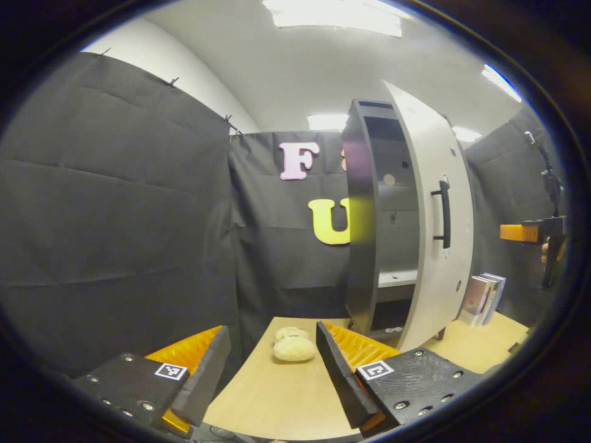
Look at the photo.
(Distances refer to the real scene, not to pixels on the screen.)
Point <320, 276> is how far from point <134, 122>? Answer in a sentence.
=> As the crow flies, point <134, 122> to point <320, 276> is 122.7 centimetres.
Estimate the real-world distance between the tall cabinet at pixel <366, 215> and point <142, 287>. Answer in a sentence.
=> A straight line from the tall cabinet at pixel <366, 215> to point <142, 287> would be 80.7 centimetres long.
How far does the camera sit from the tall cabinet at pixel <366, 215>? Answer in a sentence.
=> The photo places the tall cabinet at pixel <366, 215> at a depth of 60.6 centimetres.
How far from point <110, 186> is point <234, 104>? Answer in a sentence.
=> The 3D distance between point <234, 104> and point <110, 186> comes to 233.2 centimetres.
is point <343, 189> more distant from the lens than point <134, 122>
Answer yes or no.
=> Yes
